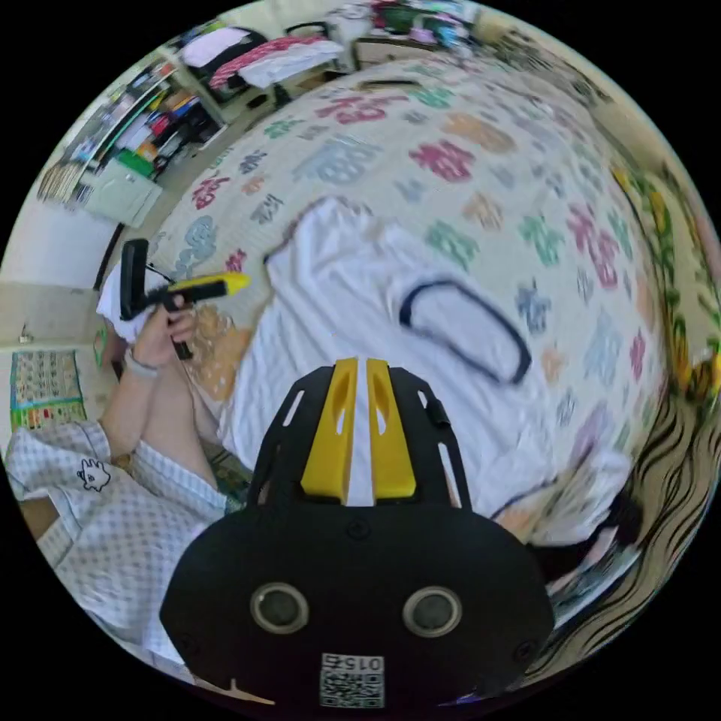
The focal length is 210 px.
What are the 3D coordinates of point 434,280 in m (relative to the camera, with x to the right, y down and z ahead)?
(0.116, -0.127, 0.294)

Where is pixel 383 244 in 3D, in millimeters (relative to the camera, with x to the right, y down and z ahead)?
(41, -190, 302)

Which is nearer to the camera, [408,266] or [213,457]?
[408,266]

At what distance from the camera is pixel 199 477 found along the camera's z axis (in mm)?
337

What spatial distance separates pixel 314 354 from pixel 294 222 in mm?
243

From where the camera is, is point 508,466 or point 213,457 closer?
point 508,466

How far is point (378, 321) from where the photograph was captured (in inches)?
12.13

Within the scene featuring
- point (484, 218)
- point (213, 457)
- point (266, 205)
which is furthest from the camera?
point (213, 457)

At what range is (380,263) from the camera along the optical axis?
0.998 ft

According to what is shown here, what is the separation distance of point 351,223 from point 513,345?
32.8 centimetres

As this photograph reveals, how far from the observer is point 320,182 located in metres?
0.309

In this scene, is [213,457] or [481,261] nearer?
[481,261]

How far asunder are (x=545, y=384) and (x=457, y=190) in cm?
37.5

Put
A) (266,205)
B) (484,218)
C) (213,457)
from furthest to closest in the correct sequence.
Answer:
1. (213,457)
2. (266,205)
3. (484,218)

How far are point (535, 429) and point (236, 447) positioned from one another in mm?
554

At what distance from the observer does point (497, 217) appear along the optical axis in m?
0.271

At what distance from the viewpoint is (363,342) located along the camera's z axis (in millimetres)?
312

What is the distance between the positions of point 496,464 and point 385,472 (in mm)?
354

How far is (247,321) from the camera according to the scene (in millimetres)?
339

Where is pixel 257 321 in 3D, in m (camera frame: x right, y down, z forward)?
(-0.174, -0.074, 0.337)

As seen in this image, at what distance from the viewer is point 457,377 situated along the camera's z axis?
29.5 cm

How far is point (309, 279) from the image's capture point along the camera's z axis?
31.9 cm

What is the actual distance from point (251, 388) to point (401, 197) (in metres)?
0.423
